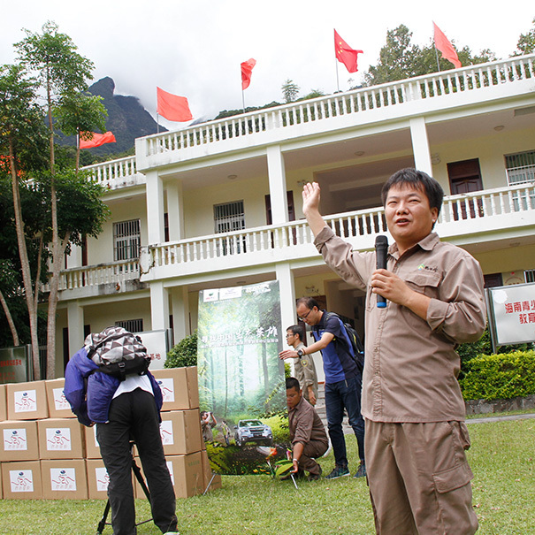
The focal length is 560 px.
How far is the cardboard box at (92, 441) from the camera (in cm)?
573.0
